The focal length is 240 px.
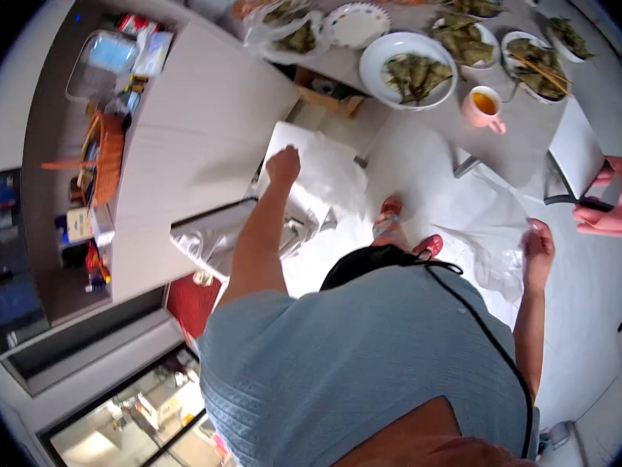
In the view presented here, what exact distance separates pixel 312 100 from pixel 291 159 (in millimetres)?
811

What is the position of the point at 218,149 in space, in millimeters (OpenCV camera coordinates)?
(-457, -413, 1079)

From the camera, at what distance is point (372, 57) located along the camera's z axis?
515 millimetres

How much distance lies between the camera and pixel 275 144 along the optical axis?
972 millimetres

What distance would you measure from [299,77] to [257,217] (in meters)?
0.988

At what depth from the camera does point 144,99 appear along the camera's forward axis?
55.9 cm

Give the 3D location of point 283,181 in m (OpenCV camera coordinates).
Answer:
(-0.062, -0.116, 0.525)

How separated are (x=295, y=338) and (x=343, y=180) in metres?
0.551

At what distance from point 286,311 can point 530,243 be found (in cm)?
42.8

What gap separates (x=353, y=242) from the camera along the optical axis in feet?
4.348

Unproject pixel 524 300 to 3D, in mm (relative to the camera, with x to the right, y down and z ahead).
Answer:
(388, 120, 295)

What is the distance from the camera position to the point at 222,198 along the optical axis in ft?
3.963

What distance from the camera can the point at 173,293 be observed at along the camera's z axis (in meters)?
2.372

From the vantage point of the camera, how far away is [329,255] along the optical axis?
1.326 m

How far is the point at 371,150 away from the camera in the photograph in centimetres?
125.7

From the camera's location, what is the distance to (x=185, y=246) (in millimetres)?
635
